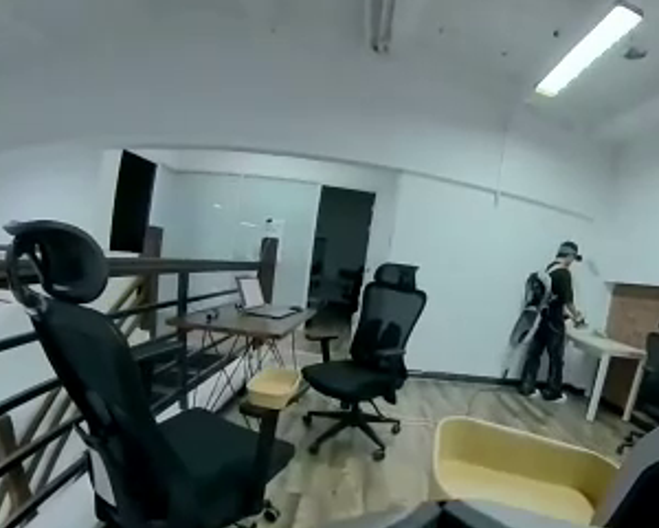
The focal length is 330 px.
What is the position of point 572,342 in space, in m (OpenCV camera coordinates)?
(2.533, 0.751, 2.816)

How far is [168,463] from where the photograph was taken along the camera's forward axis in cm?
67.8

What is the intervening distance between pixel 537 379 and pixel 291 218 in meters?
4.211

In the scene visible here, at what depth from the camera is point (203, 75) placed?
3.635 meters

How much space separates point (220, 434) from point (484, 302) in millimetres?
3018

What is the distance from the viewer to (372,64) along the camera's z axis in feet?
11.389

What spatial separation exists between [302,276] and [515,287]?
3237 millimetres

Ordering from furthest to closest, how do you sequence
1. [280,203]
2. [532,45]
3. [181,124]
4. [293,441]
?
[280,203] → [181,124] → [532,45] → [293,441]

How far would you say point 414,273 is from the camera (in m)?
2.148

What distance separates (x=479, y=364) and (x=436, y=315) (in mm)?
762

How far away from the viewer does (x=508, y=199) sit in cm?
331.2

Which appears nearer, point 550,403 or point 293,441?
point 293,441

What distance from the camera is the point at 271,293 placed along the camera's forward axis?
12.093ft

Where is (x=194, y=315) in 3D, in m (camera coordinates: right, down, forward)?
(-0.754, 0.263, 1.878)

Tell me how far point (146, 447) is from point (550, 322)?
350.2 cm

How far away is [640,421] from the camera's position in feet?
6.620

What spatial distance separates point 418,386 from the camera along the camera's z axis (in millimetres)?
3102

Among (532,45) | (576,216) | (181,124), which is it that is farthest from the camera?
(181,124)

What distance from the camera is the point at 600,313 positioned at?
299.3 centimetres

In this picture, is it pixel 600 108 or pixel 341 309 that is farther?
pixel 341 309

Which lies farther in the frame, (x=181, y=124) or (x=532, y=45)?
(x=181, y=124)

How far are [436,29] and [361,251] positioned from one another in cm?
335.2

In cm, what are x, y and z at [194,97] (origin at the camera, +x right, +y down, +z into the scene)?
(-150.5, -179.7, 365.4)
